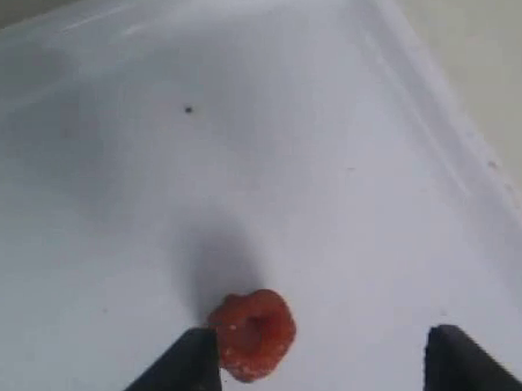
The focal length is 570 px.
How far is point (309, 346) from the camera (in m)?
0.165
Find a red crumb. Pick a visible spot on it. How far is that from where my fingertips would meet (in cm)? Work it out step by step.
Where the fingertips would meet: at (325, 370), depth ~ 12.0 cm
Red crumb: at (254, 324), depth ~ 14.9 cm
Forward = object depth - fingertip depth = 14.9 - 12.0 = 2.9 cm
Right of the fingertips ~ -1.8 cm
Down from the fingertips ~ -0.4 cm
Straight-line distance = sqrt(forward**2 + right**2 + down**2) = sqrt(2.9**2 + (-1.8)**2 + (-0.4)**2) = 3.4 cm
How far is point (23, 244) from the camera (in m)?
0.157
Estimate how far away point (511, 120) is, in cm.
20.0
